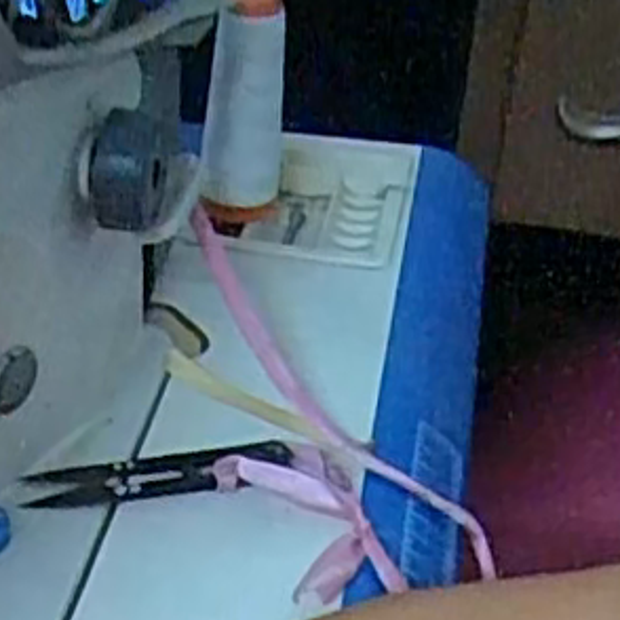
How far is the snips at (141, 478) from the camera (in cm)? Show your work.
Edge pixels: (21, 504), (293, 466)
Real size ≈ 10.4 cm
Size in pixels = √((293 − 21)² + (504 − 466)²) = 275 px
Focal length ≈ 1200 px
Distance from the camera = focal length × real size / size in pixels = 1200 × 10.4 / 275 = 45.4 cm
